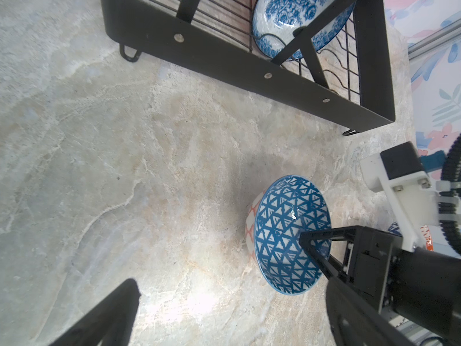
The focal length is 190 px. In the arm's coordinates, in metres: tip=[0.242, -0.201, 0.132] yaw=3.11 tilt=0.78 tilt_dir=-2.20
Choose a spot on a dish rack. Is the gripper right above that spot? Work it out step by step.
Dish rack: at (149, 28)
Going straight down, the gripper lands at: (172, 248)
Gap right in the picture ~ -0.038 m
Gap up in the picture ~ 0.174 m
Picture right, in the arm's axes = (cos(yaw), sin(yaw)) = (cos(3.11), sin(3.11)) = (-1.000, 0.032)
Picture up, in the arm's axes = (-sin(yaw), cos(yaw)) = (-0.032, -1.000)
Move = gap right * picture right + gap up * picture up = -0.038 * (-1.000, 0.032) + 0.174 * (-0.032, -1.000) = (0.032, -0.175) m
Target = tip + move = (0.242, -0.201) + (0.032, -0.175) = (0.274, -0.376) m
Length of the move = sqrt(0.032**2 + (-0.175)**2) = 0.178 m
Lined up (within 0.02 m)? 0.178 >= 0.02, so no
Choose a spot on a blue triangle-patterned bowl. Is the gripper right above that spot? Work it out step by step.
Blue triangle-patterned bowl: at (293, 212)
Going straight down, the gripper lands at: (172, 248)
Gap right in the picture ~ 0.153 m
Gap up in the picture ~ 0.033 m
Picture right, in the arm's axes = (cos(yaw), sin(yaw)) = (cos(3.11), sin(3.11)) = (-1.000, 0.032)
Picture up, in the arm's axes = (-sin(yaw), cos(yaw)) = (-0.032, -1.000)
Move = gap right * picture right + gap up * picture up = 0.153 * (-1.000, 0.032) + 0.033 * (-0.032, -1.000) = (-0.154, -0.028) m
Target = tip + move = (0.242, -0.201) + (-0.154, -0.028) = (0.088, -0.229) m
Length of the move = sqrt((-0.154)**2 + (-0.028)**2) = 0.157 m
Lined up (within 0.02 m)? 0.157 >= 0.02, so no
